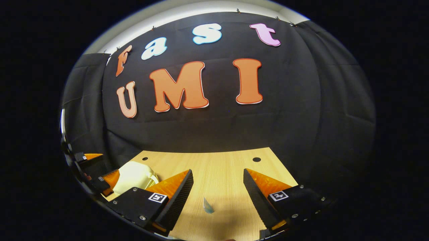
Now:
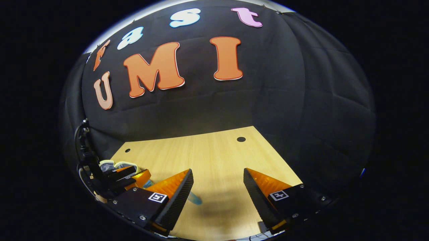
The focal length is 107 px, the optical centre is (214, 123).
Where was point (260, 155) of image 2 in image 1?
[272, 175]
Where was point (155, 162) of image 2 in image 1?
[172, 173]
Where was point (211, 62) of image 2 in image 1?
[234, 85]
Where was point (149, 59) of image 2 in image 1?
[176, 76]
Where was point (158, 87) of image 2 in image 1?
[183, 105]
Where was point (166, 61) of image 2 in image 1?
[192, 81]
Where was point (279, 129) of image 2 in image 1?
[293, 150]
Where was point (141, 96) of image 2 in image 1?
[166, 112]
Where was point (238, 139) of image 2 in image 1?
[253, 159]
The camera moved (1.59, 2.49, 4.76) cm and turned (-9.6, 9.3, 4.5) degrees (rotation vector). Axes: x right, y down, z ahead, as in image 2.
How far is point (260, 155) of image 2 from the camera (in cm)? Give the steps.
Same point in image 1: (272, 175)
Lens distortion: too large to triangulate
Depth by eye: about 48.1 cm
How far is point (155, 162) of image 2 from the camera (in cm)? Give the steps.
Same point in image 1: (172, 173)
Lens distortion: too large to triangulate
Depth by eye: about 50.1 cm
